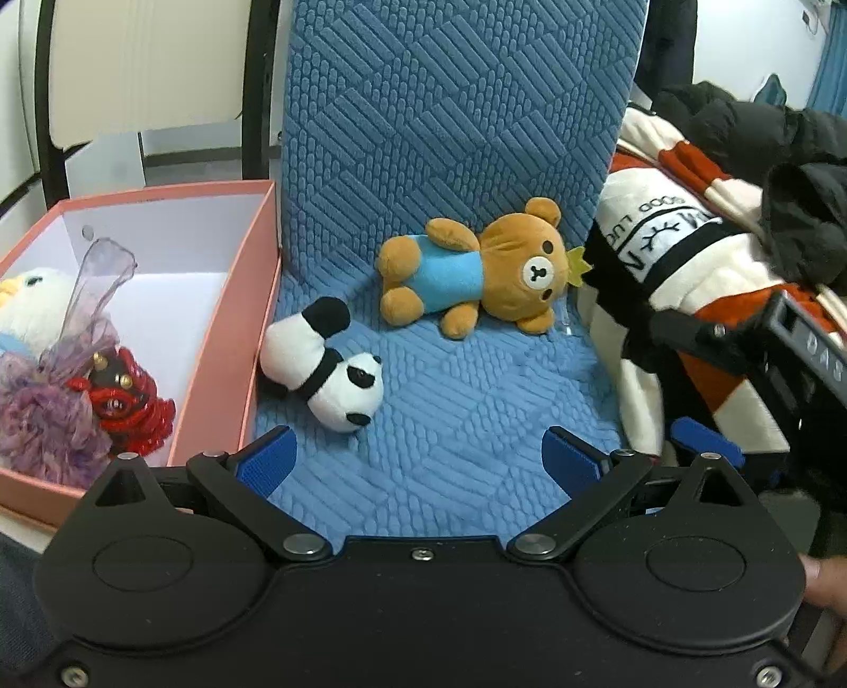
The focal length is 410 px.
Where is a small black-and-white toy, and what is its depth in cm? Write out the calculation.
Pixel: (342, 392)
Edge pixels: (290, 316), (360, 427)
Size in the image = √((360 − 290)² + (427 − 316)²) = 131 px
Actual size ≈ 9.8 cm
Depth = focal length × actual size ÷ size in the image = 410 × 9.8 ÷ 131 = 30.7 cm
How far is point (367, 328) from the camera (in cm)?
40.5
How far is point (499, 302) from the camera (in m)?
0.41
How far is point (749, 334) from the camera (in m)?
0.12
